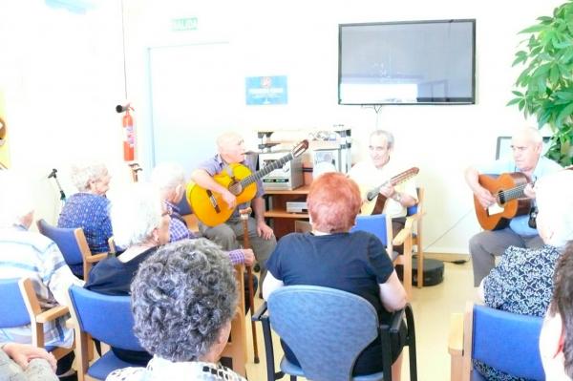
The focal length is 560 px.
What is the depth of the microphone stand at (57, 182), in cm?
427.1
